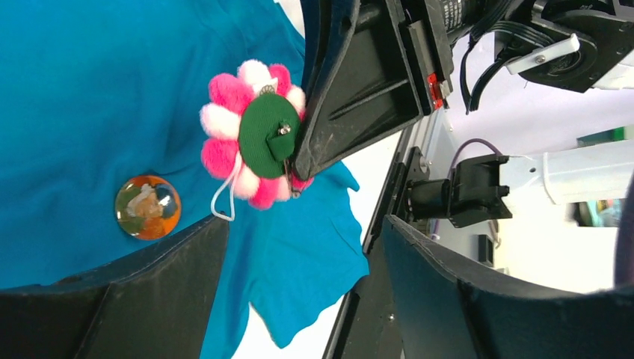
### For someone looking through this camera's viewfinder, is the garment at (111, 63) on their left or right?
Left

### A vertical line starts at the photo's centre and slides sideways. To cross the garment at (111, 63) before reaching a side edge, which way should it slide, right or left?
Left

